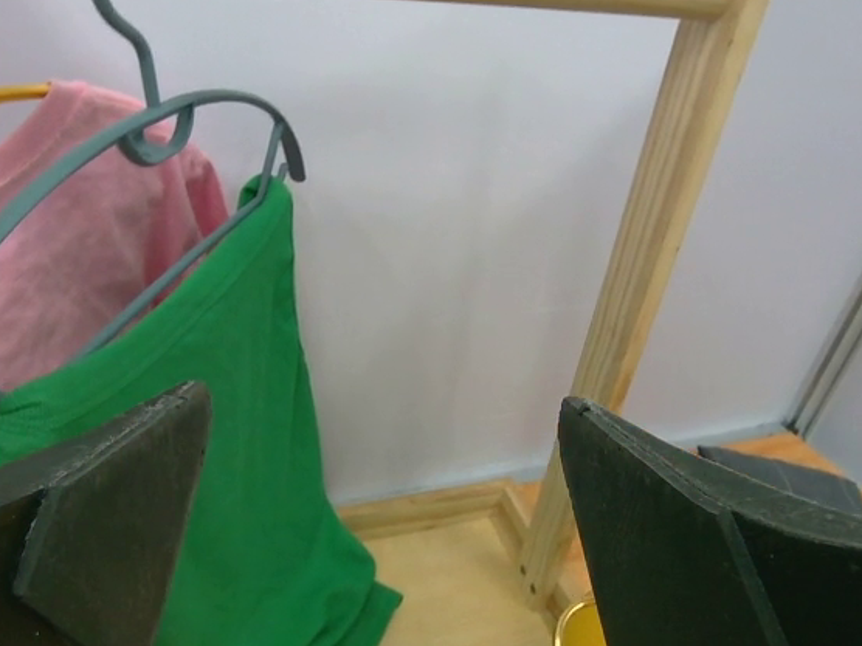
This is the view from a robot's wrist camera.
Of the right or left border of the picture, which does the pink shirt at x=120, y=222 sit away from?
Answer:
Right
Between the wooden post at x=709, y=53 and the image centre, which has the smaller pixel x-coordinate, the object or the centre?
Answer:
The centre
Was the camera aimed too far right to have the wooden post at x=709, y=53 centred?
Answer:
No
